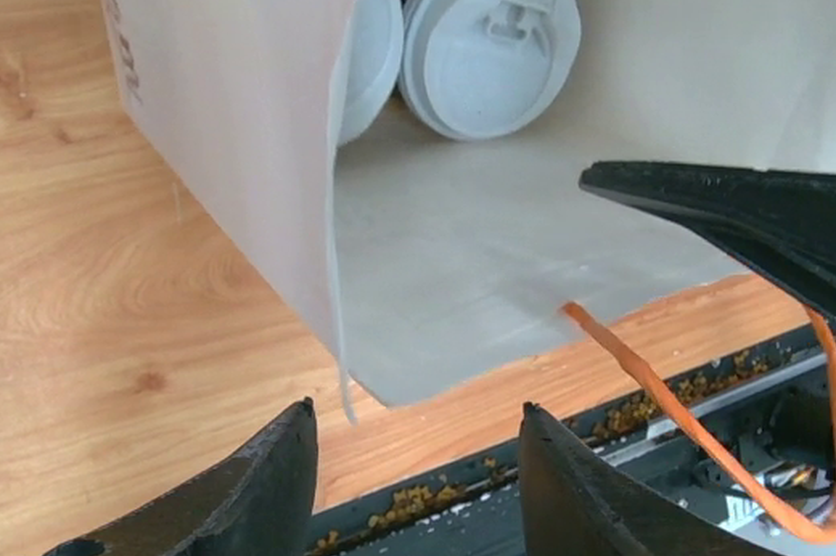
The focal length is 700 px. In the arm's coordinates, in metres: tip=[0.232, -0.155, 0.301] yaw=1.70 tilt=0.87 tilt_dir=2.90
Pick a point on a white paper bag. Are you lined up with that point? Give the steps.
White paper bag: at (447, 290)
Going straight down, the gripper lands at: (371, 394)
Offset right in the picture ≈ 0.035 m
Offset up in the picture ≈ 0.025 m
Picture right, in the arm's axes = (cos(yaw), sin(yaw)) = (cos(1.70), sin(1.70)) = (-0.129, 0.992)
Picture up, in the arm's axes = (-sin(yaw), cos(yaw)) = (-0.992, -0.129)
Move = offset right × picture right + offset up × picture up = 0.035 × (-0.129, 0.992) + 0.025 × (-0.992, -0.129) = (-0.029, 0.031) m
Goal = tip + move = (0.232, -0.155) + (-0.029, 0.031) = (0.203, -0.124) m
Length of the move = √((-0.029)² + 0.031²) = 0.042 m
Lined up (within 0.02 m)? 0.042 ≥ 0.02, so no
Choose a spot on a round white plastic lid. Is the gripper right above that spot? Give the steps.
Round white plastic lid: at (494, 20)
Going straight down, the gripper lands at: (371, 394)
Offset right in the picture ≈ 0.094 m
Offset up in the picture ≈ 0.139 m
Picture right, in the arm's axes = (cos(yaw), sin(yaw)) = (cos(1.70), sin(1.70)) = (-0.129, 0.992)
Picture up, in the arm's axes = (-sin(yaw), cos(yaw)) = (-0.992, -0.129)
Move = offset right × picture right + offset up × picture up = 0.094 × (-0.129, 0.992) + 0.139 × (-0.992, -0.129) = (-0.150, 0.075) m
Goal = tip + move = (0.232, -0.155) + (-0.150, 0.075) = (0.082, -0.080) m
Length of the move = √((-0.150)² + 0.075²) = 0.168 m
Lined up (within 0.02 m)? 0.168 ≥ 0.02, so no
